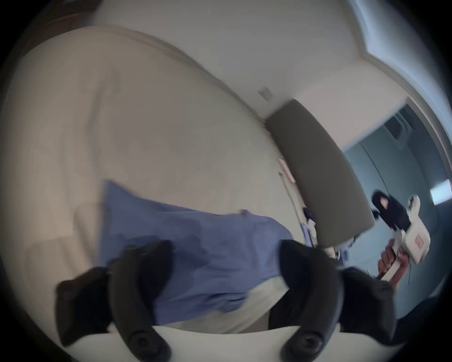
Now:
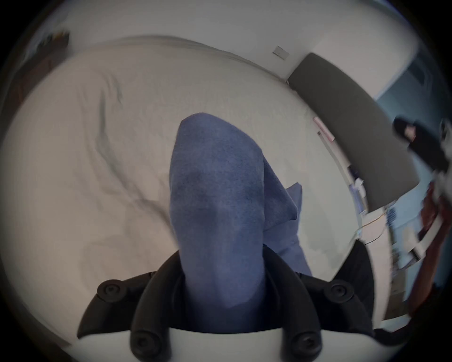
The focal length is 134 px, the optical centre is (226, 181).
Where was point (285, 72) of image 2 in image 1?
[265, 113]
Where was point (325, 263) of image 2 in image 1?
[272, 288]
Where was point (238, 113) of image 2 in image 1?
[212, 141]
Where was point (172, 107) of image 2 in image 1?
[158, 120]
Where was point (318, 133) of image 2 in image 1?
[280, 173]
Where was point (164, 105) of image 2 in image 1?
[152, 115]
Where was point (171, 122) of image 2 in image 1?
[154, 133]
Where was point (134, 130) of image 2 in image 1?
[120, 129]
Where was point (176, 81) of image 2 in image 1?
[169, 96]
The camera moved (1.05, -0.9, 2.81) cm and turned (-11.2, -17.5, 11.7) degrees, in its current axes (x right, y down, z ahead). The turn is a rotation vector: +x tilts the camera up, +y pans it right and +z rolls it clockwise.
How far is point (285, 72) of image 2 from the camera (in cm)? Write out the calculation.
Same point in image 1: (265, 113)
Lens distortion: too large to triangulate
Depth by eye ≈ 102.8 cm
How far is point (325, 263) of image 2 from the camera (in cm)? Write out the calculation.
Same point in image 1: (272, 288)
Lens distortion: too large to triangulate
Depth by eye ≈ 22.1 cm
